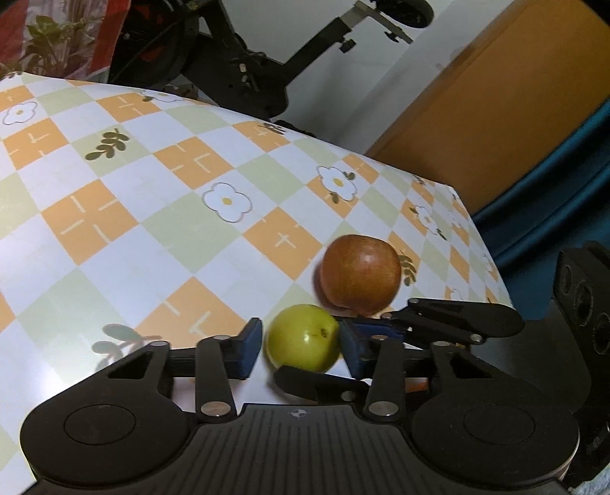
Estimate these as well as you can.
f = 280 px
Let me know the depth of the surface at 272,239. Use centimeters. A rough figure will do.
about 23cm
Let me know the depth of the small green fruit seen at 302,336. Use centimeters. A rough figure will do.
about 15cm
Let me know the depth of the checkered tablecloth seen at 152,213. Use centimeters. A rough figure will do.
about 18cm
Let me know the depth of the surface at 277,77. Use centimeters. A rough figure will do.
about 75cm
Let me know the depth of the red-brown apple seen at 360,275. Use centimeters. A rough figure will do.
about 19cm
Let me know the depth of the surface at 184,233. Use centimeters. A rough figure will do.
about 19cm
